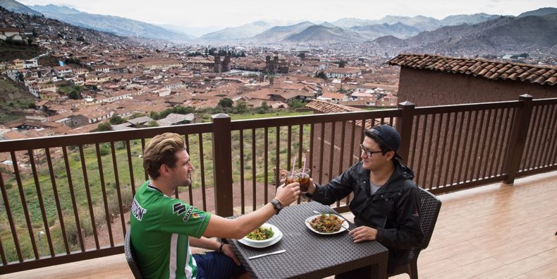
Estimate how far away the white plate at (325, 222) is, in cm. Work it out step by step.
Opposite edges: (304, 224), (349, 224)
Real span: about 21.9 cm
Span in the image = 349 - 304 = 45 px
Focal length: about 340 px
Distance from the camera = focal length * real span / span in the image = 340 * 21.9 / 45 = 165.5 cm
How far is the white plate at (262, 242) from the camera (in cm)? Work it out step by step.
Opposite edges: (237, 240), (283, 234)
Real span: about 20.7 cm
Span in the image = sqrt((283 - 237)^2 + (240 - 234)^2) = 46 px
Distance from the camera = focal length * real span / span in the image = 340 * 20.7 / 46 = 153.0 cm
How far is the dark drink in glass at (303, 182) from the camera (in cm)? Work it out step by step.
Opposite edges: (303, 169), (304, 192)
Real span: about 11.8 cm
Span in the image = sqrt((304 - 303)^2 + (192 - 169)^2) = 23 px
Distance from the camera = focal length * real span / span in the image = 340 * 11.8 / 23 = 174.4 cm
